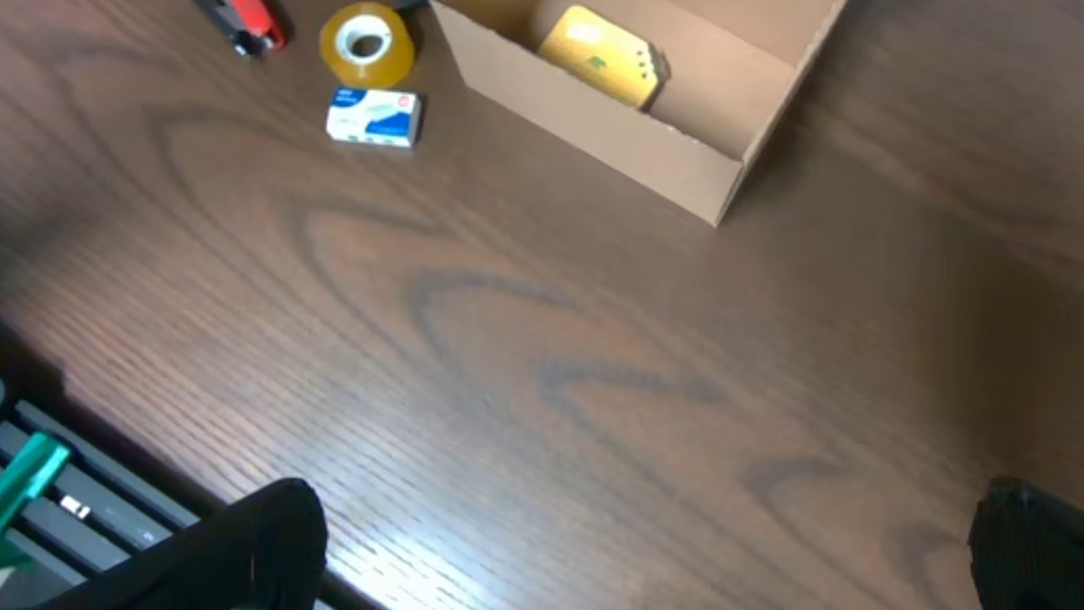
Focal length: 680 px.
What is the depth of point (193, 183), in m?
0.43
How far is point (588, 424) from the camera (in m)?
0.40
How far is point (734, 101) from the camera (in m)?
0.46
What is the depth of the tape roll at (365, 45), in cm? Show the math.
Physical span ≈ 5.9 cm
Edge pixels: (319, 45), (414, 45)
Span in pixels = 414 - 319 = 95 px
Distance from the camera = focal length × physical span / span in pixels = 680 × 5.9 / 95 = 42.2 cm
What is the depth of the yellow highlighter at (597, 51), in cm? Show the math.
Physical span ≈ 8.1 cm
Edge pixels: (553, 27), (660, 86)
Span in pixels = √((660 - 553)² + (86 - 27)²) = 122 px
Distance from the camera = focal length × physical span / span in pixels = 680 × 8.1 / 122 = 45.1 cm
